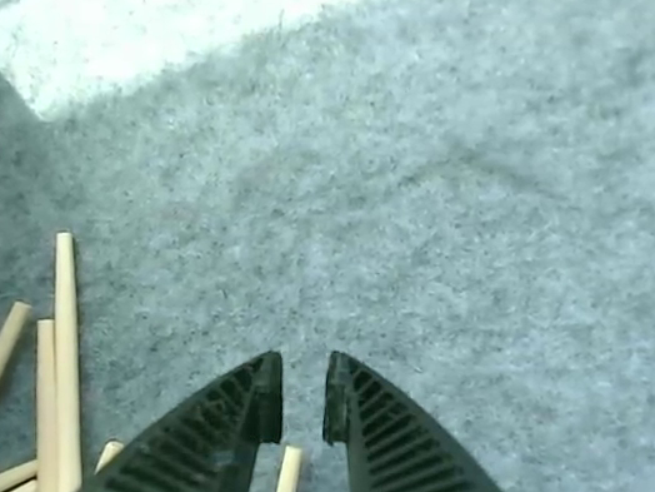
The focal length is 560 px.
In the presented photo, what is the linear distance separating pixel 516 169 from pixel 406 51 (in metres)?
0.046

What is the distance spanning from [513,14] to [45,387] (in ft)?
0.546

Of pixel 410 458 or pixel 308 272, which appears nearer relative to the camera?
pixel 410 458

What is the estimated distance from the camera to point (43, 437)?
150 mm

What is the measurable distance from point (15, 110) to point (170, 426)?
12.6cm

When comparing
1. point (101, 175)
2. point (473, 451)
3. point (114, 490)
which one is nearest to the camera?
point (114, 490)

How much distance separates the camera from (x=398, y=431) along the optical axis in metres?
0.102

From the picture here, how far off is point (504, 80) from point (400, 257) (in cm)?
5.7

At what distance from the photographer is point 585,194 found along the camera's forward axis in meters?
0.152

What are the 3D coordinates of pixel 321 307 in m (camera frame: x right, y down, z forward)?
(-0.002, 0.017, 0.155)

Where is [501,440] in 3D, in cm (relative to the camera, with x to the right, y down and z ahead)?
(4.5, 5.0, 14.5)

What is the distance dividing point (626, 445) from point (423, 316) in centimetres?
5.9

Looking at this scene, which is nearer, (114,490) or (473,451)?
(114,490)

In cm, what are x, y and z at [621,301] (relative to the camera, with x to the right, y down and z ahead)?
(7.6, 1.4, 14.7)

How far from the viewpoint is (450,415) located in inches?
5.80

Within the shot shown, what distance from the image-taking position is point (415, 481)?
8.9 centimetres

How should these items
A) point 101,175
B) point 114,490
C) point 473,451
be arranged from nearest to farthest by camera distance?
point 114,490 → point 473,451 → point 101,175

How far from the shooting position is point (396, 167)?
6.23 inches

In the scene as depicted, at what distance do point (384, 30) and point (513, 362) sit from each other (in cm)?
9.9

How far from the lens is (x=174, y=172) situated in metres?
0.165

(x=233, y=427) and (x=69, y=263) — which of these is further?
(x=69, y=263)

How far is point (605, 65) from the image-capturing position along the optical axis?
0.157 meters

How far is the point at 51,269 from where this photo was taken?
0.165 meters
